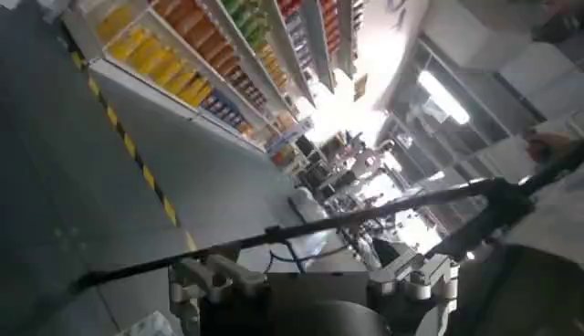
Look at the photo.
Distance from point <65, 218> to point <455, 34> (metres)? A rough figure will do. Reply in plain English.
The distance separating point <455, 34> and point <65, 218> is roughly 4.9 m.

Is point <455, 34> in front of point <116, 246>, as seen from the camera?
nope

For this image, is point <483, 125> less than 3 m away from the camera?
nope

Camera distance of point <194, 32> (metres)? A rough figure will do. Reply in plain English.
Relative to the camera, point <194, 32> sits at a depth of 1.8 m.

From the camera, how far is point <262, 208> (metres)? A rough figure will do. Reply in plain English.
Point <262, 208> has a depth from the camera of 2.8 m.

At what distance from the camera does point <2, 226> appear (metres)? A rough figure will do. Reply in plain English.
By my estimate, point <2, 226> is 0.7 m from the camera.

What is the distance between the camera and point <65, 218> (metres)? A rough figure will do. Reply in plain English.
Point <65, 218> sits 0.8 m from the camera.

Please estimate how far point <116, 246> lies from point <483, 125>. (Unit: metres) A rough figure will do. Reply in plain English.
Measured point to point, point <116, 246> and point <483, 125> are 6.0 m apart.

